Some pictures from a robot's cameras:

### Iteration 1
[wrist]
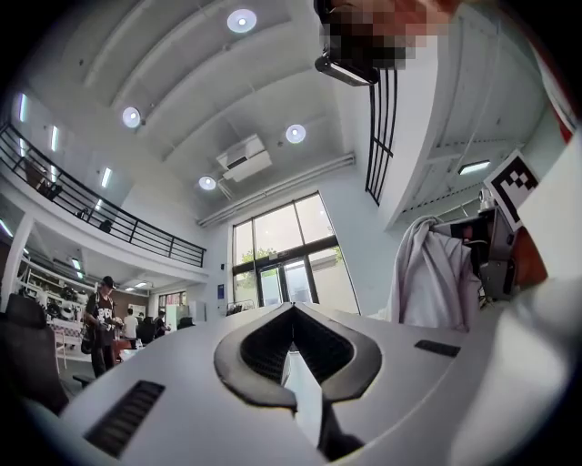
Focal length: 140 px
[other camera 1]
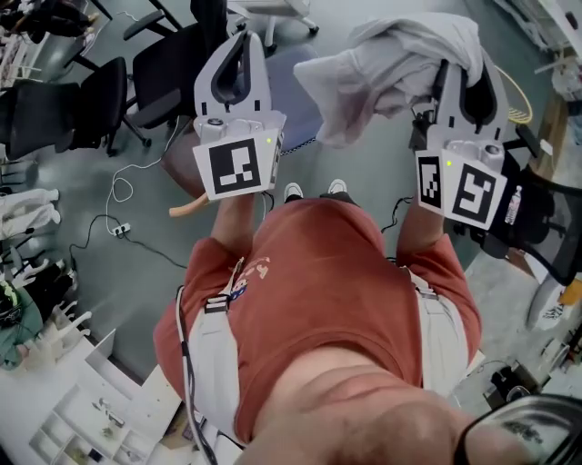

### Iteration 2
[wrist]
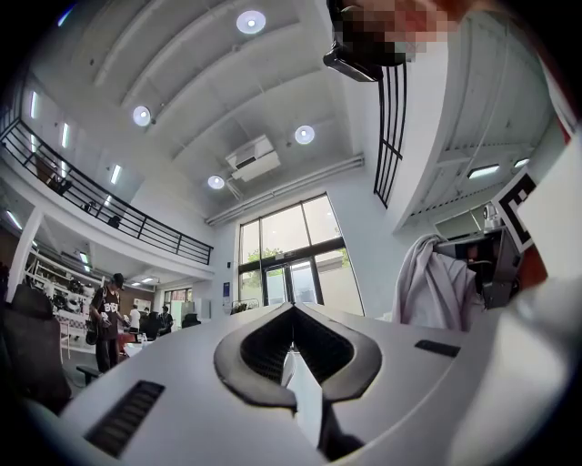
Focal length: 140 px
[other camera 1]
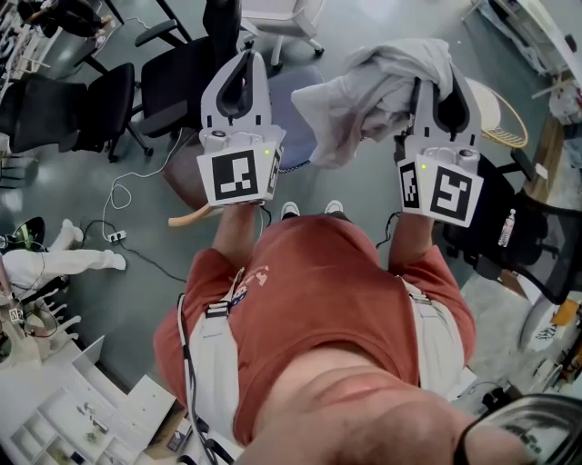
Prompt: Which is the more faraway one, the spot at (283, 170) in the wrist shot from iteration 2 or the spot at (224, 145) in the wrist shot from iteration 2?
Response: the spot at (283, 170) in the wrist shot from iteration 2

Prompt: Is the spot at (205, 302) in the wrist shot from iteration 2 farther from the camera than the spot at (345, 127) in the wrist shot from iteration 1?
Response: yep

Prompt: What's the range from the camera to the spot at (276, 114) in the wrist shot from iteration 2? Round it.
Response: 11 feet

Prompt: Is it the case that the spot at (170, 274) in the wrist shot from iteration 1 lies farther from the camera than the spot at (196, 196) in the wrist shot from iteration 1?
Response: nope

